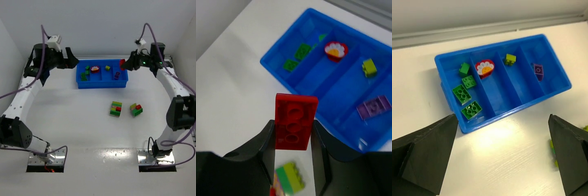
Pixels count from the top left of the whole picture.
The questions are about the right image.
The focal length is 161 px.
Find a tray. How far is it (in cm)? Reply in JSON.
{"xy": [514, 109], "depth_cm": 40.2}
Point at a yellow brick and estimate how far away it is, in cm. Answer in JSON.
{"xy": [511, 59], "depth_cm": 49.9}
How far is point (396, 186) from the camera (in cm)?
7.1
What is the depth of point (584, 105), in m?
0.588
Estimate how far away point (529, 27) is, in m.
0.620
